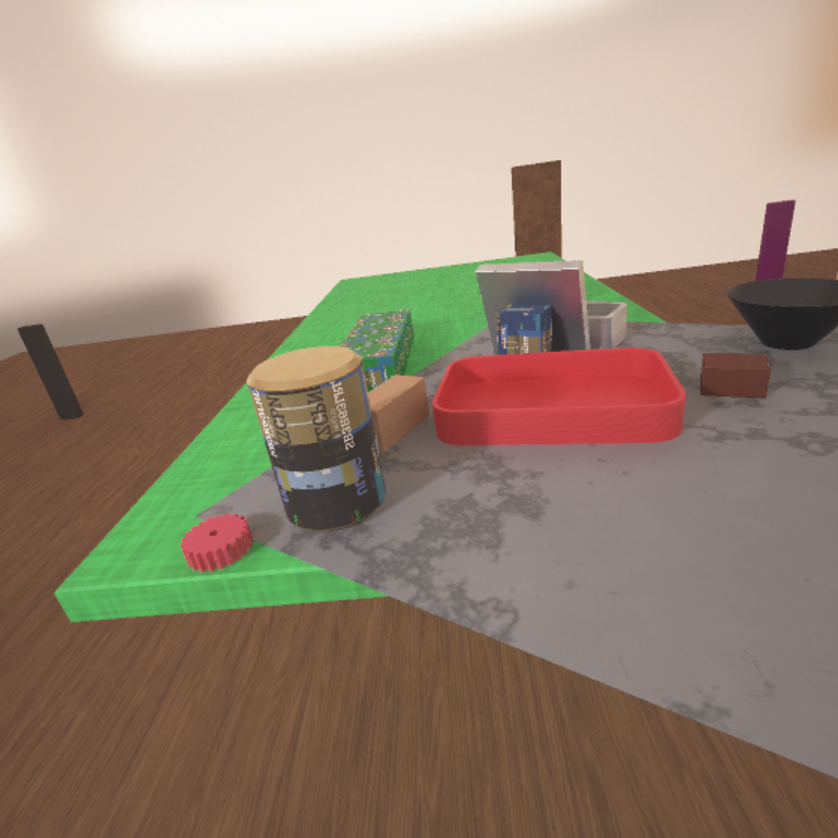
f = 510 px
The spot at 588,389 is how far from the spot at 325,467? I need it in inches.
11.3
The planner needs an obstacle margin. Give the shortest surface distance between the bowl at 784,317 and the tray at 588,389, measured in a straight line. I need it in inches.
4.5
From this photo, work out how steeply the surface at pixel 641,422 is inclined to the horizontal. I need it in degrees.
90
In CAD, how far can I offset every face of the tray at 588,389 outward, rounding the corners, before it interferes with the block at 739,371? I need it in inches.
1.1
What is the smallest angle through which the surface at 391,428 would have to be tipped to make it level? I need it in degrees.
90
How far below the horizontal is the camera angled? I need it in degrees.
25
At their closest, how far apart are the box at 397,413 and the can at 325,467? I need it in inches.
1.5
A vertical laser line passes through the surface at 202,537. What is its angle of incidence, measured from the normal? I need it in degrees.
1
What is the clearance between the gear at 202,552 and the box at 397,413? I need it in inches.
4.9
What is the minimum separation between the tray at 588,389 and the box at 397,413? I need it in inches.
0.5
